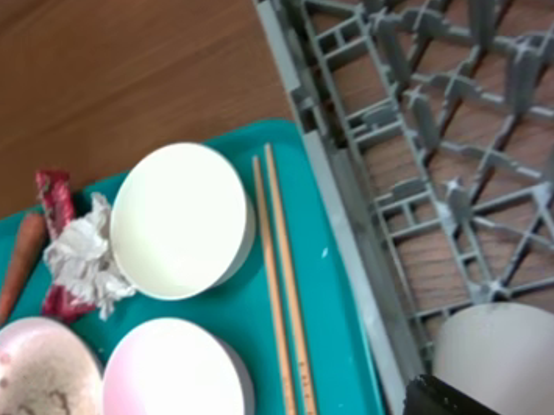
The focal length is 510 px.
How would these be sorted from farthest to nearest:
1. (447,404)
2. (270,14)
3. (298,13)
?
(298,13) → (270,14) → (447,404)

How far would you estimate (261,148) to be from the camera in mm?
411

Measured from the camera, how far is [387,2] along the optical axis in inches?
15.03

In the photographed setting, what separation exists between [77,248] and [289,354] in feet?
0.62

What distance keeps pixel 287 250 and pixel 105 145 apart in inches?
8.61

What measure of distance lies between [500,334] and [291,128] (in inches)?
7.89

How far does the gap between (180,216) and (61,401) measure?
20.5 cm

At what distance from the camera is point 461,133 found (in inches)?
14.02

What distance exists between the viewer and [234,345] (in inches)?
15.22

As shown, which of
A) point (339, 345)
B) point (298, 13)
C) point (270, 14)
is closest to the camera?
point (270, 14)

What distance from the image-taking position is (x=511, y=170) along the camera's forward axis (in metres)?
0.33

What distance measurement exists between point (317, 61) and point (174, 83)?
0.461 feet

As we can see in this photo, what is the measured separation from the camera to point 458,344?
0.27 m

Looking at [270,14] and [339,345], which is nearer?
[270,14]

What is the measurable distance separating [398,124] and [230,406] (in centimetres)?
23.2

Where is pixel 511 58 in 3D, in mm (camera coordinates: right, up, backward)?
(126, 82, -304)

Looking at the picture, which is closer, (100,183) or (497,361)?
(497,361)

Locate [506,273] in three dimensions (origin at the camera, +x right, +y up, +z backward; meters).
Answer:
(0.132, -0.039, -0.322)

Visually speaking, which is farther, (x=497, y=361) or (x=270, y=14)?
(x=270, y=14)

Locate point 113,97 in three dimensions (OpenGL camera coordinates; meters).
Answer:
(-0.163, 0.110, -0.485)

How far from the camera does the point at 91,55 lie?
1.666 feet

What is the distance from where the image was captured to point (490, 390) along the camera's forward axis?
0.25 metres

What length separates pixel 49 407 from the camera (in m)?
0.42
